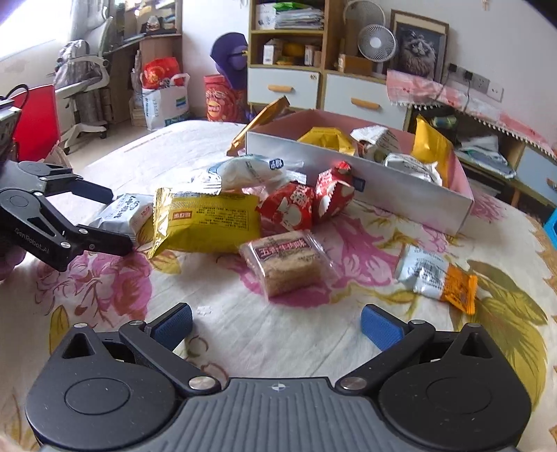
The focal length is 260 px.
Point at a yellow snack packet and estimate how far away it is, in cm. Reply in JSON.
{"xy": [188, 222], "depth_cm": 17.5}
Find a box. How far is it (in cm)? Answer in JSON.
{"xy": [430, 204], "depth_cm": 21.6}
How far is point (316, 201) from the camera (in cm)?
21.3
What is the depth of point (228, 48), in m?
1.049
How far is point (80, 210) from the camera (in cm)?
23.9
